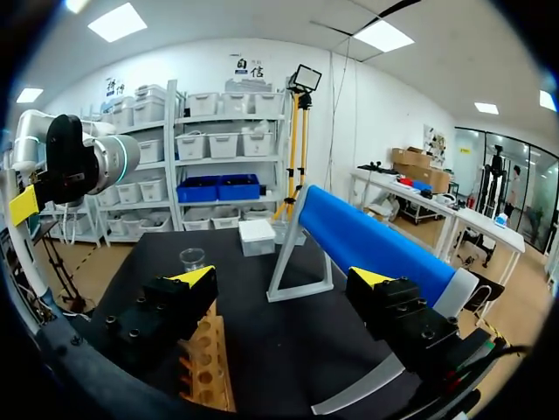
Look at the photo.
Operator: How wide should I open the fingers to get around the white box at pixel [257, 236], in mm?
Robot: Around 107 mm
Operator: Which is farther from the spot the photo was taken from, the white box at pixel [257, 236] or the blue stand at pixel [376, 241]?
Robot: The white box
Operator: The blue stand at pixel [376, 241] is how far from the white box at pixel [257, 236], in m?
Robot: Around 0.429 m
